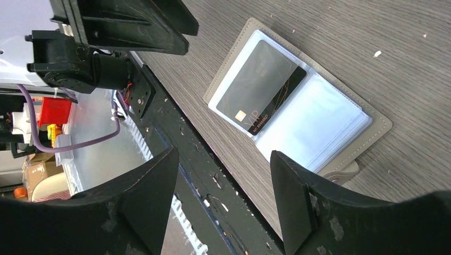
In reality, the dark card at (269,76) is 53 millimetres wide.
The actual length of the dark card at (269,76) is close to 83 millimetres.
